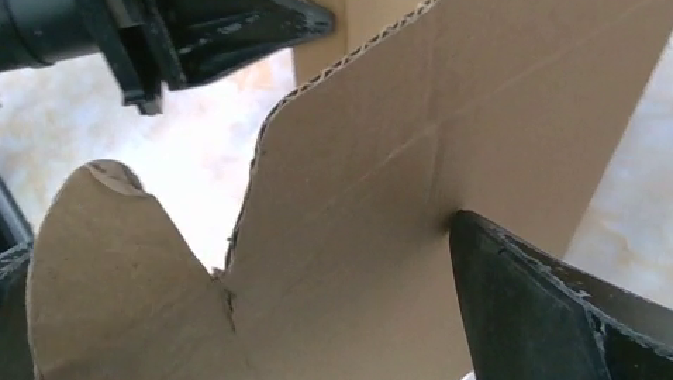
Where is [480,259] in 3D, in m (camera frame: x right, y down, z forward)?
(0.030, 0.014, 0.130)

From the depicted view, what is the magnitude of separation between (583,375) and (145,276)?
67mm

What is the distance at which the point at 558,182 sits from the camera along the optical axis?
18.7 centimetres

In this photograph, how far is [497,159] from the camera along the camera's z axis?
0.150 meters

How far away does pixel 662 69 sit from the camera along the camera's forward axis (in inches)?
13.08

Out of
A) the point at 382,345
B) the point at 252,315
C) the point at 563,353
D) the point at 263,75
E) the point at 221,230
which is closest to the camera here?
the point at 563,353

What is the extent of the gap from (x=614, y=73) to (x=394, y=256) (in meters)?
0.079

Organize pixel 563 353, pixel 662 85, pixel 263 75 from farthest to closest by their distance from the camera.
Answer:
pixel 263 75 > pixel 662 85 > pixel 563 353

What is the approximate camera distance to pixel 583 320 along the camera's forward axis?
3.49 inches

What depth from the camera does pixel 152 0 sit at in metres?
0.243

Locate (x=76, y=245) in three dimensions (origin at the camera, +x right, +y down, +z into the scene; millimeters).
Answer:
(-40, 8, 91)

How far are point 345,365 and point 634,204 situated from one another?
0.213 m

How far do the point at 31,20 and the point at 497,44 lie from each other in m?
0.203

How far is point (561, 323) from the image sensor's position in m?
0.095

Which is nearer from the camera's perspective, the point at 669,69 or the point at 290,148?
the point at 290,148

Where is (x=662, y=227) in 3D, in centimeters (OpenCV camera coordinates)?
(15.6, 1.7, 30.6)

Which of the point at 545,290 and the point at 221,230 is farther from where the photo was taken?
the point at 221,230

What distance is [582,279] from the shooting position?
106 mm

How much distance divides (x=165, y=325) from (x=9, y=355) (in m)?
0.025

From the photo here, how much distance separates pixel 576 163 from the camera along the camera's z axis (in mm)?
187

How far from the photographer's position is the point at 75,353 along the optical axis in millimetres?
95

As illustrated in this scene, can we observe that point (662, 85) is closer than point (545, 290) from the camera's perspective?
No

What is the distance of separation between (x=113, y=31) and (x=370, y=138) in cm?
17.1
